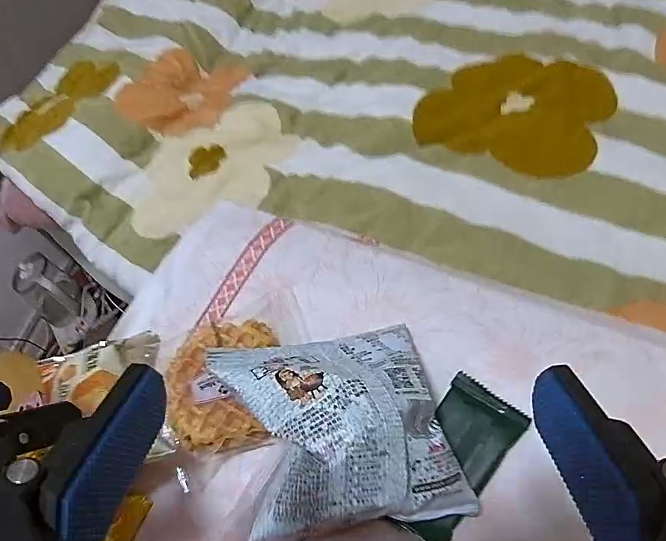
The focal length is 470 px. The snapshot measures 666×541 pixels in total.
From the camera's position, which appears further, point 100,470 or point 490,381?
point 490,381

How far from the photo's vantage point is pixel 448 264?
48.6 centimetres

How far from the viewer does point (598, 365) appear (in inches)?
9.61

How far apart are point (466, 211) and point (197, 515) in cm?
41.8

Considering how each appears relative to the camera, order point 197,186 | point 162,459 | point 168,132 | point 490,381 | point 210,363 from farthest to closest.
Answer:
point 168,132, point 197,186, point 162,459, point 490,381, point 210,363

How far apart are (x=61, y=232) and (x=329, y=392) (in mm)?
837

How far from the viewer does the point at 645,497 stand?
6.2 centimetres

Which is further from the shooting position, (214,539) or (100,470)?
(214,539)

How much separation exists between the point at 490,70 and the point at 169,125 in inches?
21.44

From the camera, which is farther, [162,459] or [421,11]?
[421,11]

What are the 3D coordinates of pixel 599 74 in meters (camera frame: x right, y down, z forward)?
(0.397, -0.287, 0.575)

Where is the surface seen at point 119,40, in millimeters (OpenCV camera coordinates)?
(-486, -508, 890)

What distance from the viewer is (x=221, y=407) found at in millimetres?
271

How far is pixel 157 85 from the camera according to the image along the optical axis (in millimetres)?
792

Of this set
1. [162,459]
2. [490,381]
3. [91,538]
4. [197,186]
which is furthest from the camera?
[197,186]

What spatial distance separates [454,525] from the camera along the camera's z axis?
0.222 meters

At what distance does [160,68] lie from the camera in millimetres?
809

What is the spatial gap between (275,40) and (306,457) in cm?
85.1

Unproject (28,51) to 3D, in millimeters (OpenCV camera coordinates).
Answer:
(-785, -542, 920)

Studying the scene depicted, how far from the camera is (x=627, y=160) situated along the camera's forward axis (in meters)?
0.508

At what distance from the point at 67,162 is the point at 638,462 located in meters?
0.835

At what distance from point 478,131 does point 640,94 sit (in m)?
0.264

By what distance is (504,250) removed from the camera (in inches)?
19.17
